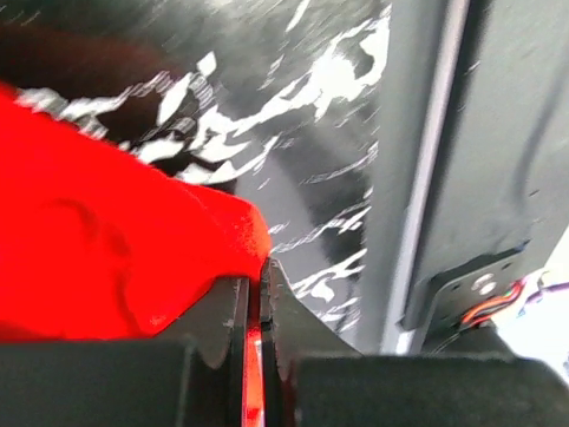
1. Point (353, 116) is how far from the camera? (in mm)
About 184mm from the camera.
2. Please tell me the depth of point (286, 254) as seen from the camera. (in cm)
About 23.1cm from the camera.
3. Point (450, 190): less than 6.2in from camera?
no
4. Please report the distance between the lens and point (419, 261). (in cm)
Looks like 29.2cm.
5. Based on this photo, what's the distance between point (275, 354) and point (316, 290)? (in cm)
Somewhere around 19.5cm.
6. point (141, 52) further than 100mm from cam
yes
